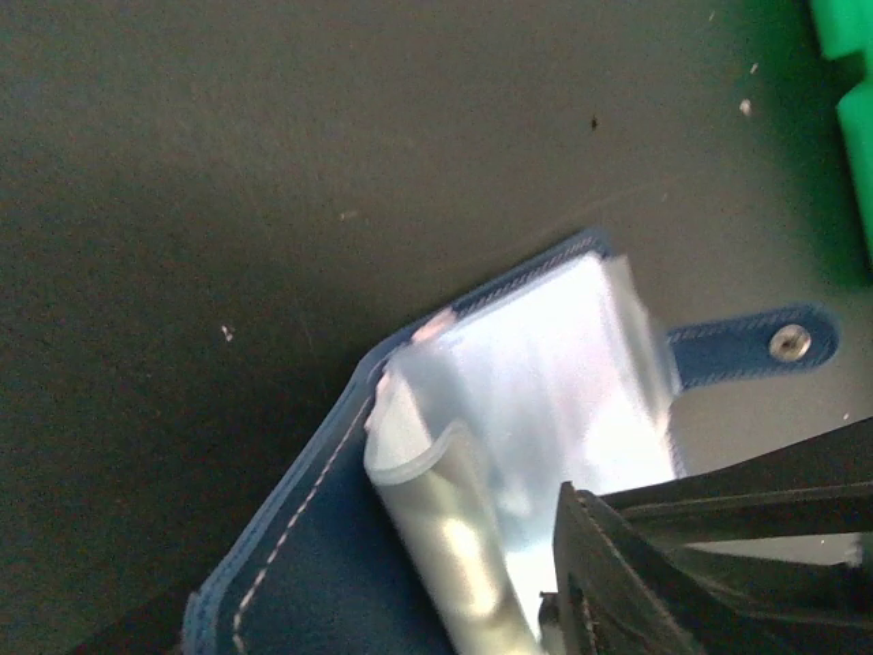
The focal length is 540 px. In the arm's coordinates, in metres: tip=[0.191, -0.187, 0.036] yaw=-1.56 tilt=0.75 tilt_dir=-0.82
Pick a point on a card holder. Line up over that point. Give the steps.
Card holder: pixel (314, 546)
Spot straight below the gripper: (423, 508)
Error right in the picture ≈ -0.023 m
Error up in the picture ≈ -0.002 m
Picture right, in the arm's axes = (cos(yaw), sin(yaw)) = (cos(-1.56), sin(-1.56)) = (0.011, -1.000)
Picture up, in the arm's axes = (-sin(yaw), cos(yaw)) = (1.000, 0.011)
Move = error right * picture right + error up * picture up = -0.023 * (0.011, -1.000) + (-0.002) * (1.000, 0.011) = (-0.002, 0.023) m
Target = tip + move = (0.191, -0.187) + (-0.002, 0.023) = (0.189, -0.164) m
Distance to move = sqrt((-0.002)^2 + 0.023^2) = 0.023 m
Lined up already (within 0.02 m)? 0.023 >= 0.02, so no
